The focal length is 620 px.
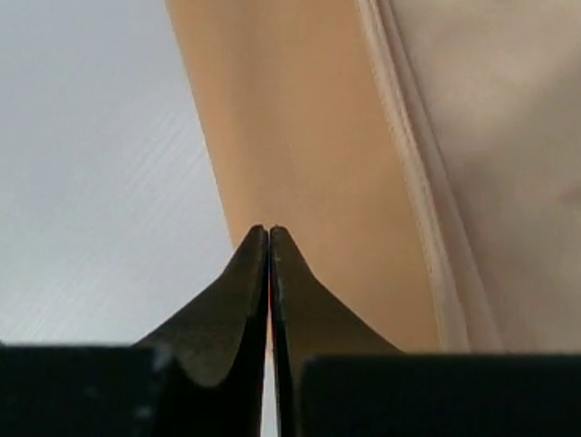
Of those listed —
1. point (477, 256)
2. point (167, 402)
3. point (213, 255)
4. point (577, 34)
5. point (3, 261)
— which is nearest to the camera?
point (167, 402)

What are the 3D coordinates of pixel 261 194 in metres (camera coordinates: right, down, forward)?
(-0.012, -0.010, 0.246)

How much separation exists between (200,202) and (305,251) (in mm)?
50

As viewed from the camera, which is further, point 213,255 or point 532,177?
point 213,255

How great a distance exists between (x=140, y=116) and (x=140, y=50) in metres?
0.029

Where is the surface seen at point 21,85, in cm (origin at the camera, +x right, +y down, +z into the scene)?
(-12.8, -6.4, 28.8)

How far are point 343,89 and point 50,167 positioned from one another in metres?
0.147

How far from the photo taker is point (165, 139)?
261 mm

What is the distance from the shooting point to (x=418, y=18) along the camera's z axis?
0.704 feet

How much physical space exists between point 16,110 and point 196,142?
10.1 centimetres

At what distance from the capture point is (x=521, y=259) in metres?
0.213

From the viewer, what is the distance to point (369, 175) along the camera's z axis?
0.751ft

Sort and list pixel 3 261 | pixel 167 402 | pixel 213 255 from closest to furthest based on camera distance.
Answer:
pixel 167 402
pixel 213 255
pixel 3 261

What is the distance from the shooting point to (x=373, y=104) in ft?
0.738

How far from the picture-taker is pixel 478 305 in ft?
0.722

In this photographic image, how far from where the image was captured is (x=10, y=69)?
290 mm

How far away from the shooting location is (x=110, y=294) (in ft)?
0.924

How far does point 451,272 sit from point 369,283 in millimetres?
30

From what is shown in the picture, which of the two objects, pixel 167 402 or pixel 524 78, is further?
pixel 524 78

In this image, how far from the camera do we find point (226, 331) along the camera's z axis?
8.5 cm

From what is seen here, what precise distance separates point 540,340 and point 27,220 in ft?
0.751

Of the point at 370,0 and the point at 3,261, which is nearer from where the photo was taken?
the point at 370,0

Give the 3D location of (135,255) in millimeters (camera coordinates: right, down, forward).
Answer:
(-68, 16, 274)
